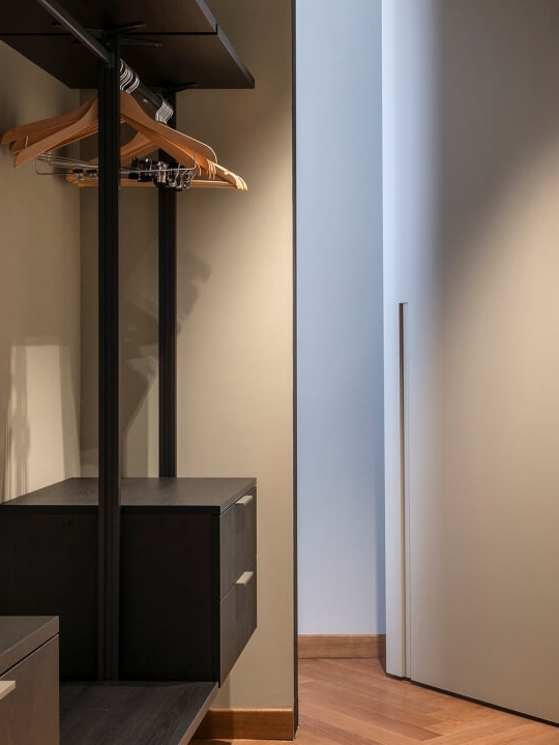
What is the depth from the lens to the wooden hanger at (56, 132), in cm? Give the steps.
Edge pixels: (3, 144), (97, 103)
True span parallel to the image plane: about 25.5 cm
Span in pixels = sqrt((97 - 3)^2 + (144 - 103)^2) = 103 px
Focal length: about 970 px
Distance from the camera = focal length * true span / span in pixels = 970 * 25.5 / 103 = 240.1 cm
